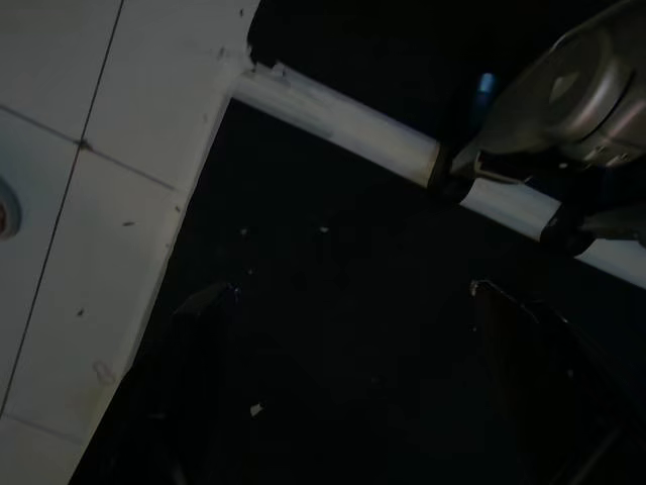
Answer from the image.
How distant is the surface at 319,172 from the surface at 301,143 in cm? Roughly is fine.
5
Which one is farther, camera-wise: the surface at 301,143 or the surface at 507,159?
surface at 301,143
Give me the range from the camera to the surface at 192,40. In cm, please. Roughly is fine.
59
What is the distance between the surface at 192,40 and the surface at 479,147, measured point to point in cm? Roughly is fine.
43
